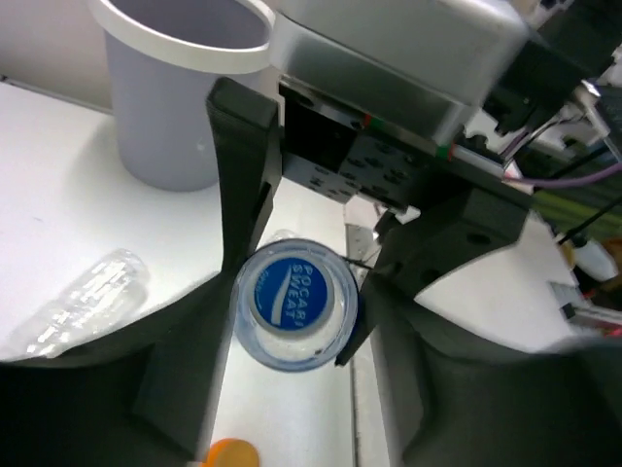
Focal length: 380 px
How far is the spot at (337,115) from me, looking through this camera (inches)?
5.1 inches
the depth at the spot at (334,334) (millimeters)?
145 millimeters
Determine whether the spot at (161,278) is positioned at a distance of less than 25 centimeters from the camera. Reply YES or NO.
NO
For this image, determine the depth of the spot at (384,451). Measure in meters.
0.498 meters
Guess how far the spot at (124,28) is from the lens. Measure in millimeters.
439 millimeters
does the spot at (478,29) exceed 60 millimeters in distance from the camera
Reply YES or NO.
YES
